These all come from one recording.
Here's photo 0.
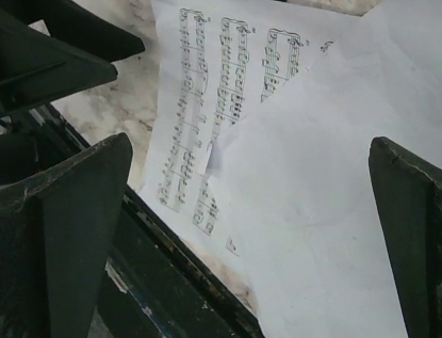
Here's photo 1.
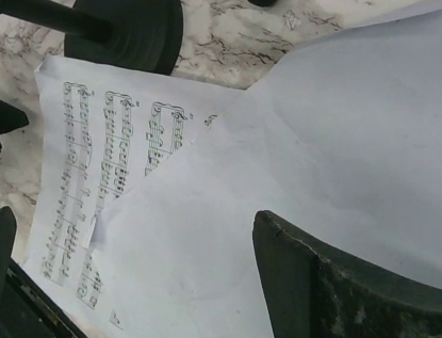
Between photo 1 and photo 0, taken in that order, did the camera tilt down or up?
down
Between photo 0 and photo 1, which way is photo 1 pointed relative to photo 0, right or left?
right
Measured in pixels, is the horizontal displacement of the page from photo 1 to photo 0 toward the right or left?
right
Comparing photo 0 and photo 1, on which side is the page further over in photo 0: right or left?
right
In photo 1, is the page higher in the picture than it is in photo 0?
no
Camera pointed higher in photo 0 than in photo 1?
no
